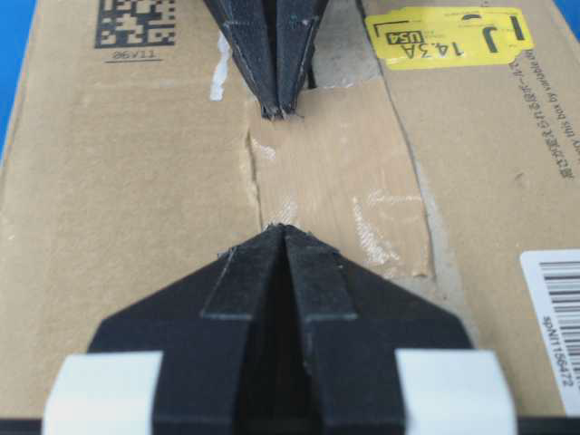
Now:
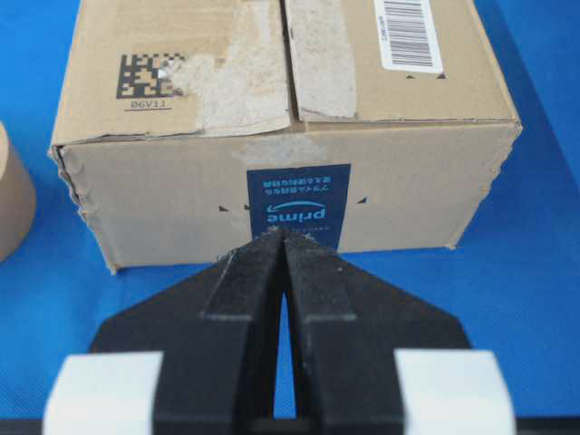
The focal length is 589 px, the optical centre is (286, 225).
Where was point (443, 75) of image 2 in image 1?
out of view
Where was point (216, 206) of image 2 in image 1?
out of view
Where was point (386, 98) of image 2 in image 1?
out of view
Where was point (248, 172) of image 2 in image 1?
out of view
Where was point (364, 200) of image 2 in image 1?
out of view
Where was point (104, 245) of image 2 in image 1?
out of view
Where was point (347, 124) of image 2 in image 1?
out of view
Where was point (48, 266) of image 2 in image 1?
out of view
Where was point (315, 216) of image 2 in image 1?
out of view
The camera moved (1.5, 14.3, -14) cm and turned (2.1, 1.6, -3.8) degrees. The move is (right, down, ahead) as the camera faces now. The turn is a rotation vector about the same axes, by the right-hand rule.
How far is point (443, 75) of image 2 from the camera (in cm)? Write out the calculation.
In image 1: out of view, so can't triangulate
Depth ≈ 27.5 cm
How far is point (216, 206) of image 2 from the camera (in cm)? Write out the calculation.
In image 1: out of view, so can't triangulate
Depth ≈ 28.5 cm
